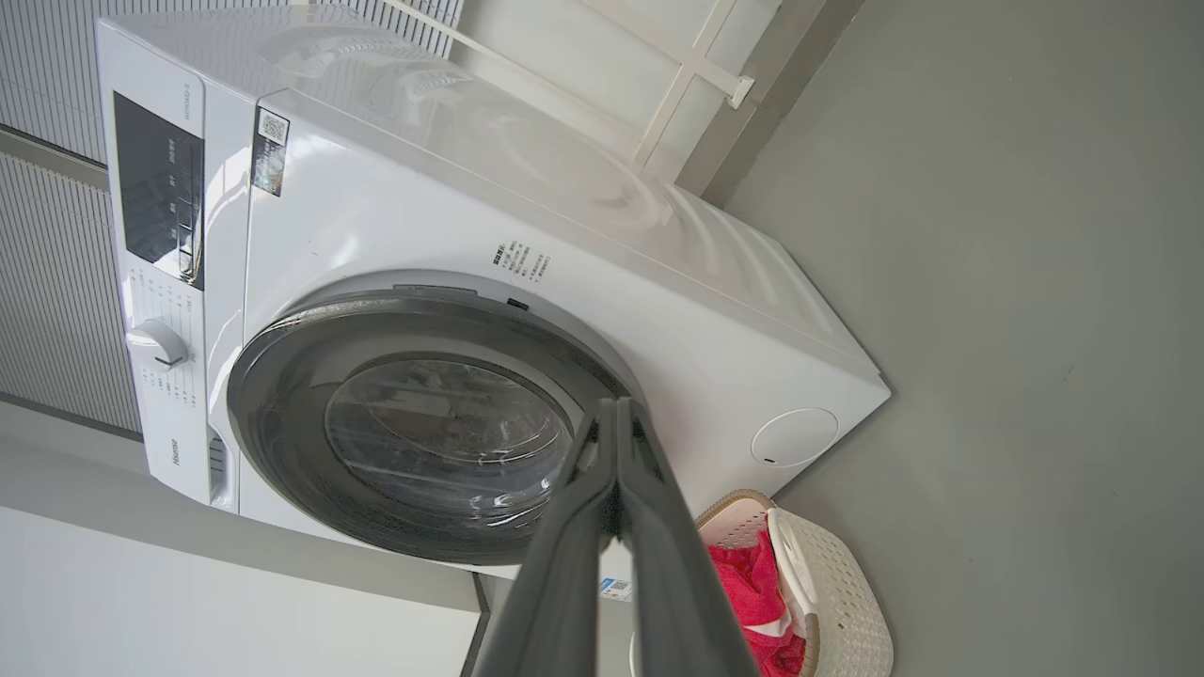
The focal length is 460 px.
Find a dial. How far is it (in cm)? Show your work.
Position in the image: (161, 343)
Opposite edges: (144, 322), (168, 370)
Apparent span = √((168 − 144)² + (370 − 322)²) = 54 px
True span ≈ 5.3 cm
Depth = focal length × true span ÷ apparent span = 460 × 5.3 ÷ 54 = 45.1 cm
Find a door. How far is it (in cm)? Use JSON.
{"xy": [282, 414], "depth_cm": 47.4}
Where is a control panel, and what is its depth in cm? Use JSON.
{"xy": [155, 198], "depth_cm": 38.1}
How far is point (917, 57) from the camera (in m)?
0.74
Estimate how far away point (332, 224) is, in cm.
39.3
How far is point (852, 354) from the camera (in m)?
0.57
